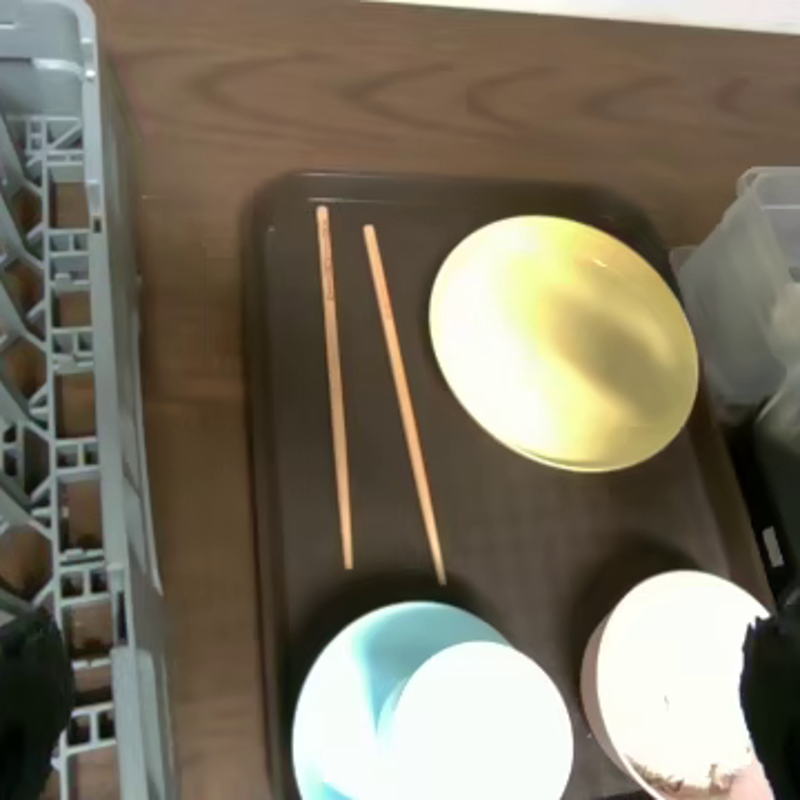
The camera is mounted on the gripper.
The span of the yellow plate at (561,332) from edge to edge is 18.6 cm.
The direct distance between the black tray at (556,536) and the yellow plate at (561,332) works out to 14.0 cm.
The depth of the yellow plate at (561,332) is 48.6 cm.
